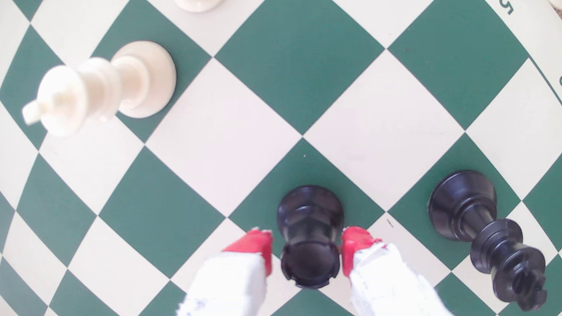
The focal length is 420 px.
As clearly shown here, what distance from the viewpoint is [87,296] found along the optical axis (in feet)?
0.50

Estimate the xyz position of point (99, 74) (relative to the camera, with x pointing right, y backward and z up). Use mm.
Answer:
(-43, -86, 20)

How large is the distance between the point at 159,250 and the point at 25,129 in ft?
0.25

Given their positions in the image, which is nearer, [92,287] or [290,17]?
[290,17]

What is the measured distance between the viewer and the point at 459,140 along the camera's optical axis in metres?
0.12

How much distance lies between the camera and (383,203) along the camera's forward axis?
0.427 feet

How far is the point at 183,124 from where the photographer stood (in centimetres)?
12.8

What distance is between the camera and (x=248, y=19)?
0.387 feet

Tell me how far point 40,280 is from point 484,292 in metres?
0.20

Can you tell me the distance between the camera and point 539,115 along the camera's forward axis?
0.386ft

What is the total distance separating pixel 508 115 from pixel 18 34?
18.7 centimetres

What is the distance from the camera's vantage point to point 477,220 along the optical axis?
11.0 centimetres

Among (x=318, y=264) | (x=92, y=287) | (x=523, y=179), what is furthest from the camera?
(x=92, y=287)

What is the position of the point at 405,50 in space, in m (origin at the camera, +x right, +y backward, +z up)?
(0.037, -0.117, 0.033)

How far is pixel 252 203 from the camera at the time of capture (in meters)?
0.13

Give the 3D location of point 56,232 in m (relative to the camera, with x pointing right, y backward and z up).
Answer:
(-0.095, -0.145, -0.031)

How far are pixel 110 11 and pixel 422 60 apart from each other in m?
0.10

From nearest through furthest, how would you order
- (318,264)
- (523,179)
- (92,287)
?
(318,264)
(523,179)
(92,287)

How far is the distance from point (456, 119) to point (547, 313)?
0.356 feet

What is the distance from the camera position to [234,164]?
0.13 meters

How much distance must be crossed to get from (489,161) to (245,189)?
0.269 ft
